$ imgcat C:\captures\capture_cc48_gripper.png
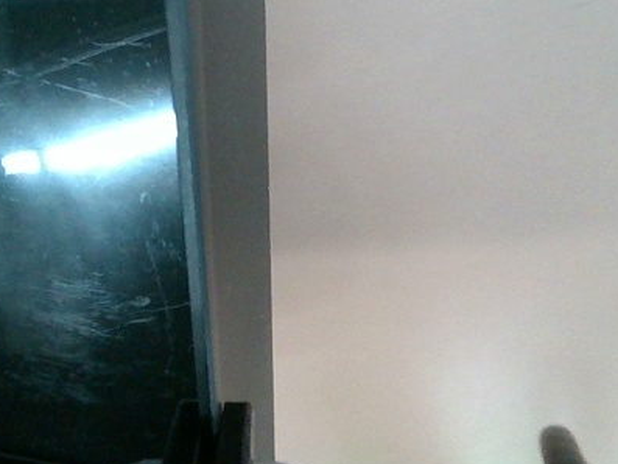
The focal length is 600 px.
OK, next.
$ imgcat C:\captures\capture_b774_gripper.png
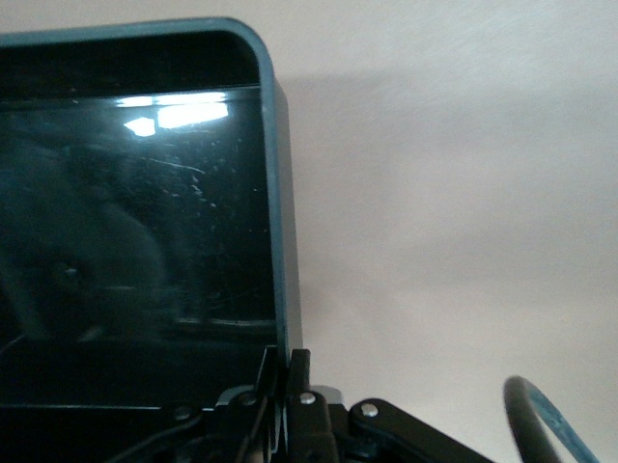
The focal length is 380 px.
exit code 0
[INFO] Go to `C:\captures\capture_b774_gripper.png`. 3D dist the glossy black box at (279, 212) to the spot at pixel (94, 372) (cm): 23.9
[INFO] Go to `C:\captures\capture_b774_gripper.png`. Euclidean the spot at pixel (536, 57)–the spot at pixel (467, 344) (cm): 20.1
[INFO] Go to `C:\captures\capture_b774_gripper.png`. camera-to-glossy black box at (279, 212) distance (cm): 12.6
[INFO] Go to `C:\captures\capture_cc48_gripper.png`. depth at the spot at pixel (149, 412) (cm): 27.2
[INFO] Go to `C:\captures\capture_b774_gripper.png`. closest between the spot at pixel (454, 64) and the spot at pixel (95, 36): spot at pixel (95, 36)
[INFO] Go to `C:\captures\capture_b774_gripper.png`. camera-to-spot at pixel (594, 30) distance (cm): 21.8
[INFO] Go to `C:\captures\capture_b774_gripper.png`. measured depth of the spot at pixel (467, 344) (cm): 28.3
